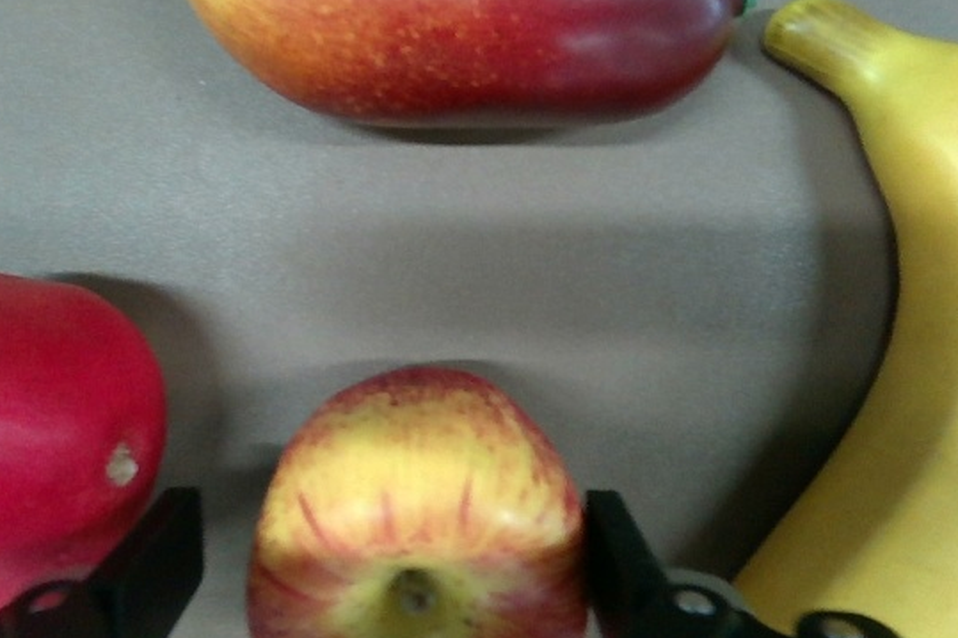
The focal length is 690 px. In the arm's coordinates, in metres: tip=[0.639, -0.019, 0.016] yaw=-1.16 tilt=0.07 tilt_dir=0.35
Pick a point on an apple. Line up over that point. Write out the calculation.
Apple: pixel (415, 550)
Spot straight below the gripper: (392, 532)
Error right in the image ≈ 0.007 m
Error up in the image ≈ 0.013 m, after correcting for the viewing angle (in raw pixels, the point is below the landing spot)
Image right, in the arm's axes = (cos(yaw), sin(yaw)) = (cos(-1.16), sin(-1.16)) = (0.399, -0.917)
Image up, in the arm's axes = (-sin(yaw), cos(yaw)) = (0.917, 0.399)
Move = error right * image right + error up * image up = 0.007 * (0.399, -0.917) + 0.013 * (0.917, 0.399) = (0.015, -0.001) m
Goal = tip + move = (0.639, -0.019) + (0.015, -0.001) = (0.654, -0.020) m
Length of the move = sqrt(0.015^2 + (-0.001)^2) = 0.015 m
Lined up before the move (within 0.02 m)? 0.015 < 0.02, so yes
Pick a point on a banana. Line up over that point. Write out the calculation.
Banana: pixel (910, 374)
Spot straight below the gripper: (392, 532)
Error right in the image ≈ 0.126 m
Error up in the image ≈ 0.036 m
Image right, in the arm's axes = (cos(yaw), sin(yaw)) = (cos(-1.16), sin(-1.16)) = (0.399, -0.917)
Image up, in the arm's axes = (-sin(yaw), cos(yaw)) = (0.917, 0.399)
Move = error right * image right + error up * image up = 0.126 * (0.399, -0.917) + 0.036 * (0.917, 0.399) = (0.083, -0.101) m
Goal = tip + move = (0.639, -0.019) + (0.083, -0.101) = (0.722, -0.120) m
Length of the move = sqrt(0.083^2 + (-0.101)^2) = 0.131 m
Lined up before the move (within 0.02 m)? 0.131 >= 0.02, so no
